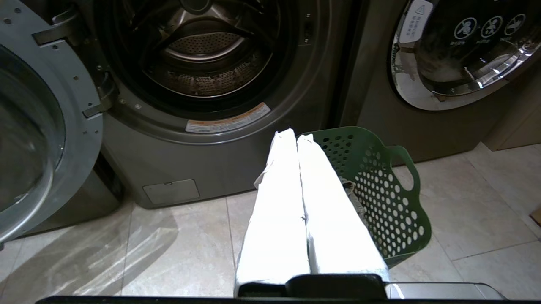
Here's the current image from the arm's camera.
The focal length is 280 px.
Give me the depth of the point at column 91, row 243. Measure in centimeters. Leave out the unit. 91.1
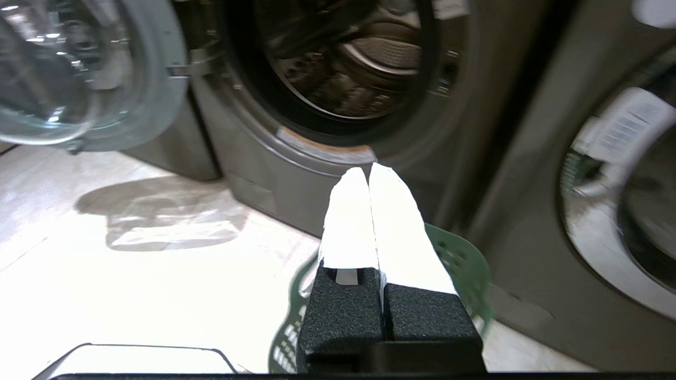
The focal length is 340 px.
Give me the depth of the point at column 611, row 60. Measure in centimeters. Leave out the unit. 37.8
